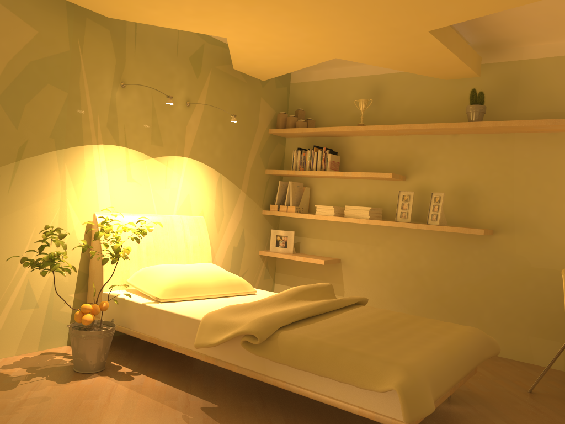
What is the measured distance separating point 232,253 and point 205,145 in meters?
1.03

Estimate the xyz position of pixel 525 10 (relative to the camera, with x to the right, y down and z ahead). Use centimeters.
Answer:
(156, -129, 313)

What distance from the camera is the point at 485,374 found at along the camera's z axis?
3.32 m

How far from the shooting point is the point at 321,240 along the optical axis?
15.6ft

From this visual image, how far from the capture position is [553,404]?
2864mm

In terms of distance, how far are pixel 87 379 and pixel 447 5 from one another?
2.79 metres

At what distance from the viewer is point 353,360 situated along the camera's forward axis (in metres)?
2.08

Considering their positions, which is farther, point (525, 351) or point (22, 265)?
point (525, 351)

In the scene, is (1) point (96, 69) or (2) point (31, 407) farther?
(1) point (96, 69)

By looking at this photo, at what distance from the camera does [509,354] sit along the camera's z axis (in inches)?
148

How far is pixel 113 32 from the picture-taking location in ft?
11.0

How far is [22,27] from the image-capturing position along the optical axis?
2865 millimetres

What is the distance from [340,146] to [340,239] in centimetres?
89

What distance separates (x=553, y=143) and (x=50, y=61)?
352 cm

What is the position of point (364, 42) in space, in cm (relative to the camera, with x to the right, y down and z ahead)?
(54, -112, 324)

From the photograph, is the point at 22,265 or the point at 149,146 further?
the point at 149,146

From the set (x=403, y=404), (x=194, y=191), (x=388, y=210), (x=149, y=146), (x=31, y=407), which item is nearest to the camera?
(x=403, y=404)

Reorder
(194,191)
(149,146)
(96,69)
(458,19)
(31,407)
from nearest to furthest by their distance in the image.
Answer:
(31,407) < (458,19) < (96,69) < (149,146) < (194,191)

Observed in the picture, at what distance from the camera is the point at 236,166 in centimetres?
448

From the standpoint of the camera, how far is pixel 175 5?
2867 mm

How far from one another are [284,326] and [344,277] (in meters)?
2.19

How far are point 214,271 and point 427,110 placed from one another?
2.28 metres

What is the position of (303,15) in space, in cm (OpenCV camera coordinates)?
(12, -115, 287)
